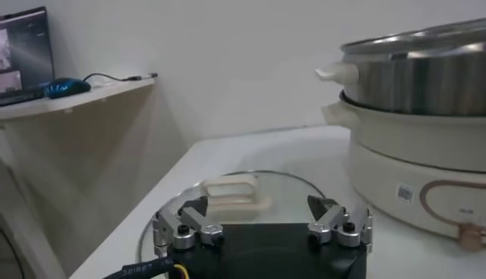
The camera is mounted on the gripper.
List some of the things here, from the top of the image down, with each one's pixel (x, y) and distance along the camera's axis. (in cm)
- glass pot lid: [471, 32], 20.6 cm
- black laptop: [26, 57], 75.1 cm
- stainless steel steamer pot: [440, 70], 22.5 cm
- blue computer mouse: [60, 87], 50.8 cm
- white electric cooker: [412, 105], 25.1 cm
- glass pot lid: [249, 196], 36.0 cm

